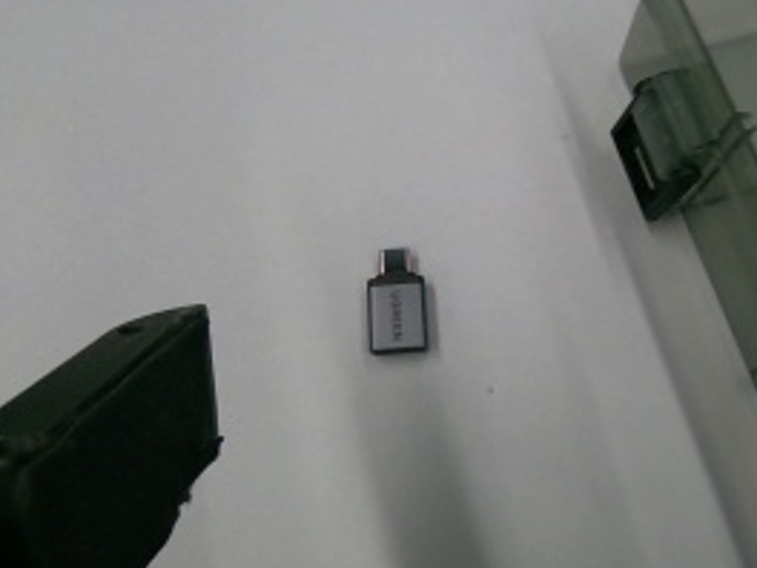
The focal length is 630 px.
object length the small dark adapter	0.026m
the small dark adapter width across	0.014m
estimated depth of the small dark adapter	0.155m
